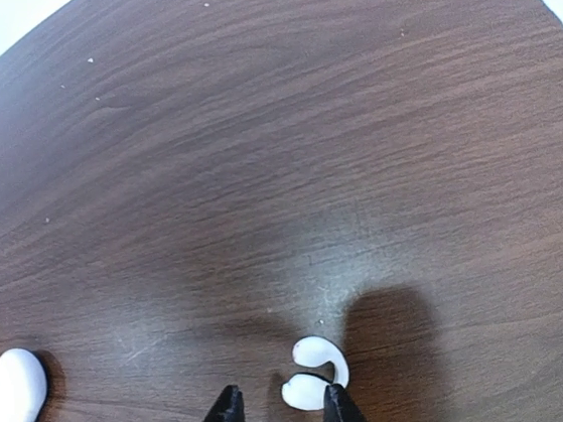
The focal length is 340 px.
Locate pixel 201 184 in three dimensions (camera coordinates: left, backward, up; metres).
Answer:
(0.039, -0.163, 0.013)

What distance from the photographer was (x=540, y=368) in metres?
0.100

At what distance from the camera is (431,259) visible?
0.414 feet

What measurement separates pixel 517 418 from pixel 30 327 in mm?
261

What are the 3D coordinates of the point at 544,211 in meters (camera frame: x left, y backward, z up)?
(-0.115, -0.119, 0.001)

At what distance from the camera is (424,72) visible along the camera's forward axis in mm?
153

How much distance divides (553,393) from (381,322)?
84 mm

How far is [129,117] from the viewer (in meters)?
0.193

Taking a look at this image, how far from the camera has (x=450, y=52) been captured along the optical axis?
0.153 m

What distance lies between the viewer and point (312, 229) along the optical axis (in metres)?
0.142

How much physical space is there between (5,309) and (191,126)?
7.16 inches

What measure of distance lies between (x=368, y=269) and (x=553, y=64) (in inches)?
6.21

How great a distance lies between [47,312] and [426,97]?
0.785 feet

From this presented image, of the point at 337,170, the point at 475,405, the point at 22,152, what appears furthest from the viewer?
the point at 22,152

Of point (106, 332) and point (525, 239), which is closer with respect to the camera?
point (525, 239)

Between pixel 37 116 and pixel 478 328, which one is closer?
pixel 478 328

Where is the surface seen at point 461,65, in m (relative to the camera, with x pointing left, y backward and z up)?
(-0.093, -0.150, 0.075)

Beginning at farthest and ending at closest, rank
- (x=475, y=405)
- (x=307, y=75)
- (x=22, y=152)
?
(x=22, y=152), (x=307, y=75), (x=475, y=405)

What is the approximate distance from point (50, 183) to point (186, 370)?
6.23 inches

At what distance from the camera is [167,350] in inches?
5.52

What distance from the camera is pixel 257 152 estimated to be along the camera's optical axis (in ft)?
0.527

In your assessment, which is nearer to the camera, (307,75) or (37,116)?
(307,75)

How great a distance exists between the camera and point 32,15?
312mm
